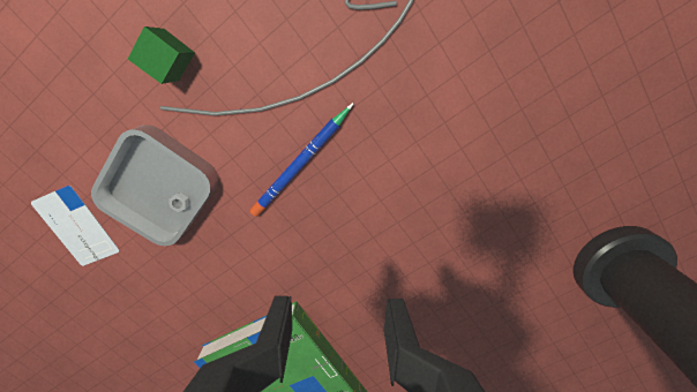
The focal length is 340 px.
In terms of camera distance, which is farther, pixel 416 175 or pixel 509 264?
pixel 509 264

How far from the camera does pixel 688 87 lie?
0.302 metres

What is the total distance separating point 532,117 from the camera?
1.030ft

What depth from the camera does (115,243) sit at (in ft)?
1.232

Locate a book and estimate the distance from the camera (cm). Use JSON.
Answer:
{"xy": [305, 362], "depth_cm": 40.5}

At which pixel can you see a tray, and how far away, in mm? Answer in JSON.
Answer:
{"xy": [151, 183], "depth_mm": 343}

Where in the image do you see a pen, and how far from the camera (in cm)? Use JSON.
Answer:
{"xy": [299, 161], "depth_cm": 32.3}

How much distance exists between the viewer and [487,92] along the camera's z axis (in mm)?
306

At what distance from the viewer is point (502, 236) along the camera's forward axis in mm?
363

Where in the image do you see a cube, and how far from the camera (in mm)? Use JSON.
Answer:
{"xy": [160, 54], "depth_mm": 269}

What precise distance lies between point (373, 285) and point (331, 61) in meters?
0.241

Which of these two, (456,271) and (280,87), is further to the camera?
(456,271)

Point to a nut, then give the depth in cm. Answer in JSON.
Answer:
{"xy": [175, 204], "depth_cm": 34.8}

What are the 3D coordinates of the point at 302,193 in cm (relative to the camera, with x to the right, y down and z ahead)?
(-4.6, -0.3, 34.8)

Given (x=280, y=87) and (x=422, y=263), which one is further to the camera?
(x=422, y=263)

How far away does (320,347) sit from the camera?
0.400 metres

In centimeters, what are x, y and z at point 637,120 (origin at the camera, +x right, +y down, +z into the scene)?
(26.0, -6.8, 31.4)

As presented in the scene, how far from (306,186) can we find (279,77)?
0.346 ft

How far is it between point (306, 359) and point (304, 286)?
8.8cm

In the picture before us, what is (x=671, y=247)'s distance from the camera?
0.342m

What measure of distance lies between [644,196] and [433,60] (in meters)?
0.250

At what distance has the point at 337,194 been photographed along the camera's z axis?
0.347 metres

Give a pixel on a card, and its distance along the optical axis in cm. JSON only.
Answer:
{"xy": [75, 225], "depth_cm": 36.6}
